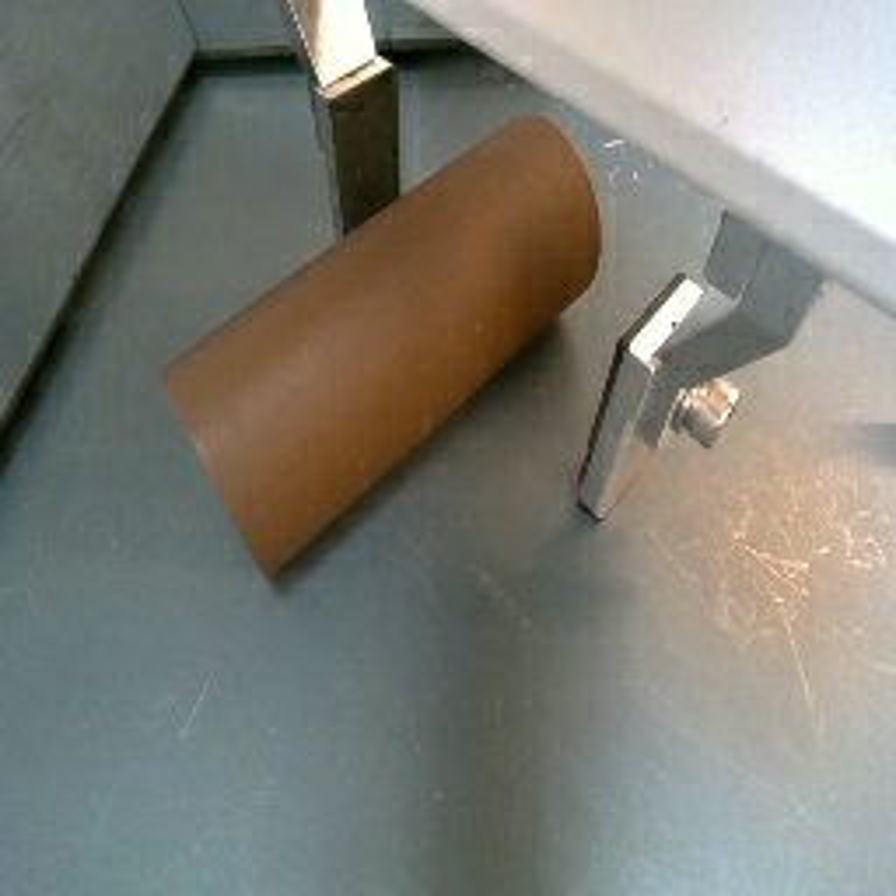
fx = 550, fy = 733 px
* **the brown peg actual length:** 0.10 m
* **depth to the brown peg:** 0.11 m
